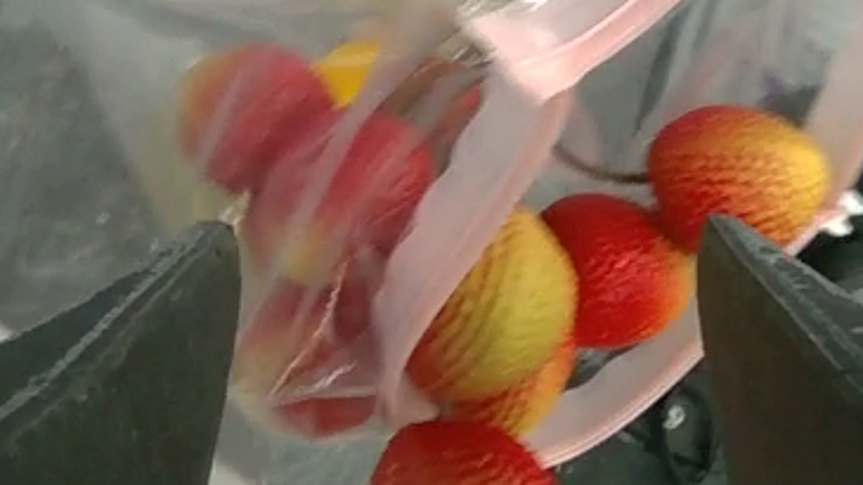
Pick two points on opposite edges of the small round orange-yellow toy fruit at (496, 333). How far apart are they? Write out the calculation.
Real size ≈ 3.4 cm
Endpoints: (445, 403), (558, 249)
Apparent size = √((558 - 445)² + (403 - 249)²) = 191 px
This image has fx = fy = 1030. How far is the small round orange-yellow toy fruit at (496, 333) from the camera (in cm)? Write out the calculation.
Distance from the camera = focal length · real size / apparent size = 1030 · 3.4 / 191 = 18.3 cm
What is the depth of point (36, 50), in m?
0.461
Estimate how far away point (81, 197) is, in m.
0.432
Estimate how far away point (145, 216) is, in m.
0.441
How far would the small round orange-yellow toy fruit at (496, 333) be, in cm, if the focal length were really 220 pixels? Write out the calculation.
Distance from the camera = focal length · real size / apparent size = 220 · 3.4 / 191 = 3.9 cm
